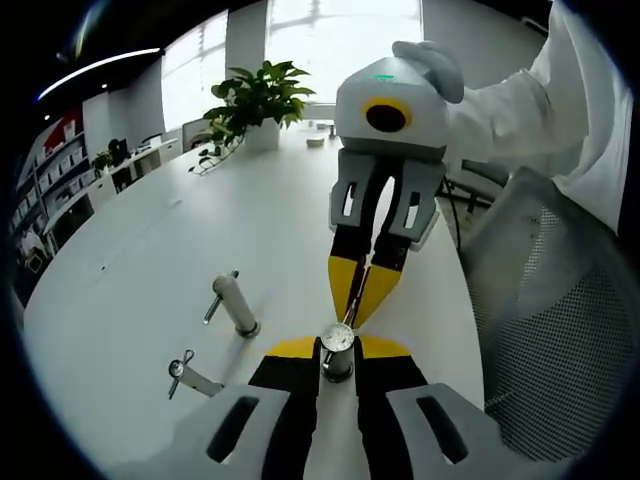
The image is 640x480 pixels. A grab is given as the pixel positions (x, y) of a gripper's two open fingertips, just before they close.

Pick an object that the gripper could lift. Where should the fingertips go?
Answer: [[210, 292], [261, 328]]

